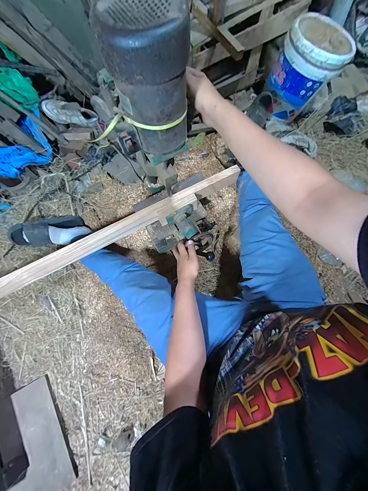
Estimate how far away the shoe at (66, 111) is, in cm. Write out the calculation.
Edge pixels: (41, 109), (98, 117)
Actual size across the line of sight ≈ 29.6 cm
Size in pixels = √((98 - 41)² + (117 - 109)²) = 58 px
Focal length ≈ 200 px
Depth = focal length · actual size / size in pixels = 200 · 29.6 / 58 = 102.1 cm
